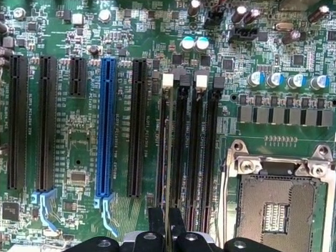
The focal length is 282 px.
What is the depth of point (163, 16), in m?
0.186
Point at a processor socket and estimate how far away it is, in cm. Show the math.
Position in the image: (278, 212)
Edges: (221, 199), (334, 206)
Apparent size = √((334 - 221)² + (206 - 199)²) = 113 px
Real size ≈ 7.6 cm
Distance = focal length × real size / apparent size = 282 × 7.6 / 113 = 19.0 cm
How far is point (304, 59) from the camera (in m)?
0.183
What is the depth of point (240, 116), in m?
0.183
